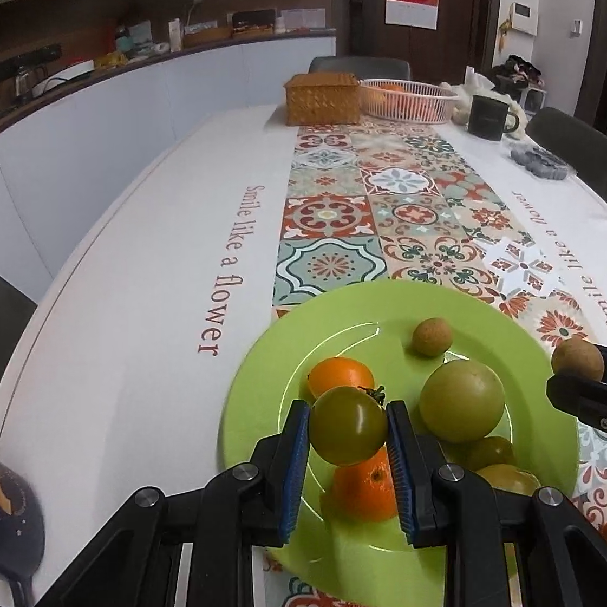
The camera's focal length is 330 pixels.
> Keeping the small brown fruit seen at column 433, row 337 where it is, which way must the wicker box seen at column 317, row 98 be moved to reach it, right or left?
right
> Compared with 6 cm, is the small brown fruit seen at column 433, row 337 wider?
no
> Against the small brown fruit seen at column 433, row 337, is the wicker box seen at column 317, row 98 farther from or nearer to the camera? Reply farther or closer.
farther
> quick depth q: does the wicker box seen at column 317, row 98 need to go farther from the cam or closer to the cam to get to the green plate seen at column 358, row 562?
closer
